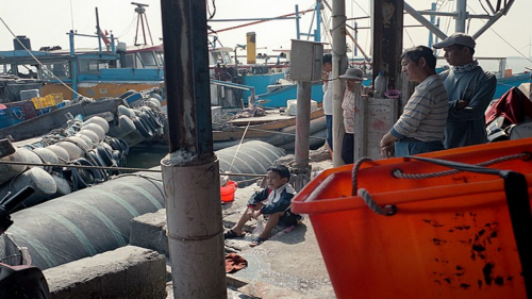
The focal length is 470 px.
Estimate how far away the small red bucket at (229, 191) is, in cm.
671.1
